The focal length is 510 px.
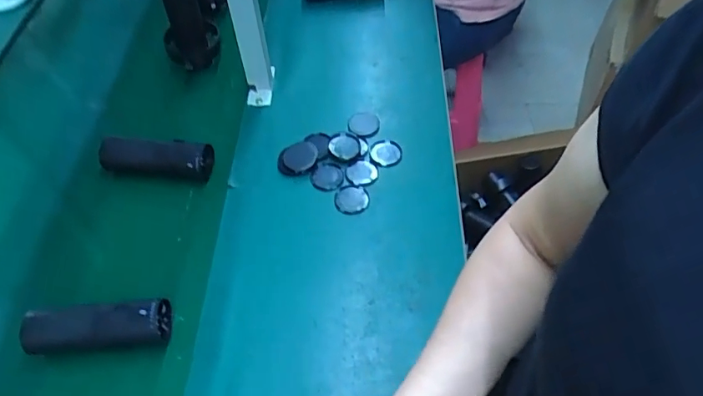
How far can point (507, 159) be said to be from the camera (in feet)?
4.017

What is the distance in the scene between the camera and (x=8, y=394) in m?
0.571

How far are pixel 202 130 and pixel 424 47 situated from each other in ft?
1.592

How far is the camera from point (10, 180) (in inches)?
45.91

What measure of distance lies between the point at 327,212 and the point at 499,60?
1208mm

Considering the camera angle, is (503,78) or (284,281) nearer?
(284,281)

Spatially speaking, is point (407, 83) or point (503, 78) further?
point (503, 78)

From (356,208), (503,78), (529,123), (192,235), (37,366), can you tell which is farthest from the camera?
(529,123)

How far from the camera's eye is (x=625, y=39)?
1417 millimetres

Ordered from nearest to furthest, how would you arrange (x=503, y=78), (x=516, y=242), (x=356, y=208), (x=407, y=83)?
(x=516, y=242) < (x=356, y=208) < (x=407, y=83) < (x=503, y=78)

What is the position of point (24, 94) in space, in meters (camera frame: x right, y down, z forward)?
(-0.782, -0.247, 1.211)

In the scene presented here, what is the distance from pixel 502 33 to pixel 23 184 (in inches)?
49.32

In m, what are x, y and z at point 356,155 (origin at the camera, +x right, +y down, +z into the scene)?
(0.007, -0.065, 0.780)

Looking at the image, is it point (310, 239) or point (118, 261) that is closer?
point (310, 239)

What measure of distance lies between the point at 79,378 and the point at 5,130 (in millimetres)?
706

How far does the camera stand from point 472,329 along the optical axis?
414 mm

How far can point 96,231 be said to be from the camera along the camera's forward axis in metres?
1.308

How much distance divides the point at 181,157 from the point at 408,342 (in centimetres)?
40.9

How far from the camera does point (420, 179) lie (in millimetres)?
775

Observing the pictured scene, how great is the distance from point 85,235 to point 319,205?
2.870 ft

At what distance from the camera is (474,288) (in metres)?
0.428

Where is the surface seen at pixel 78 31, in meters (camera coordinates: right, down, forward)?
(-0.571, -0.349, 1.060)

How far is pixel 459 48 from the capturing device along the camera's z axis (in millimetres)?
1302
